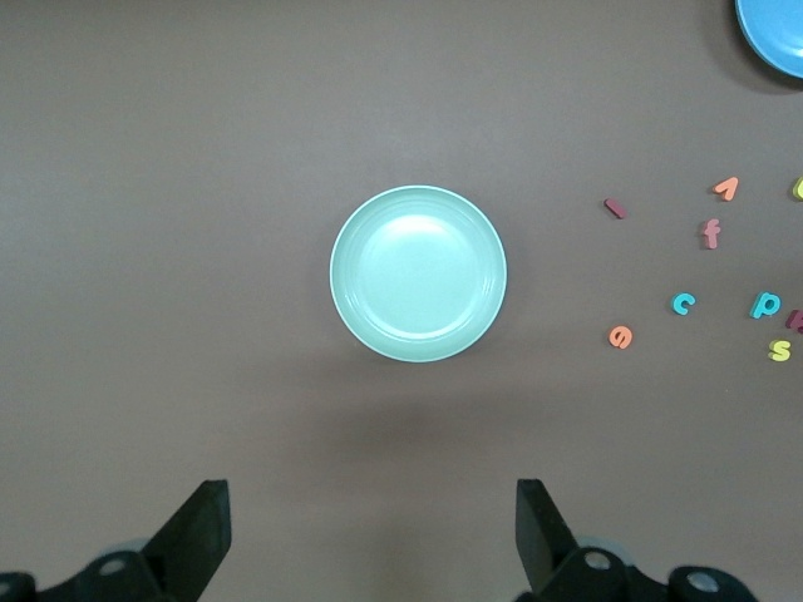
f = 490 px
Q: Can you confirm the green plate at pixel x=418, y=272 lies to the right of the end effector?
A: Yes
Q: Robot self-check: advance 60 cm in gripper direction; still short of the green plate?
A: No
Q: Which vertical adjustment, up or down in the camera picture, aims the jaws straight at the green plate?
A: Up
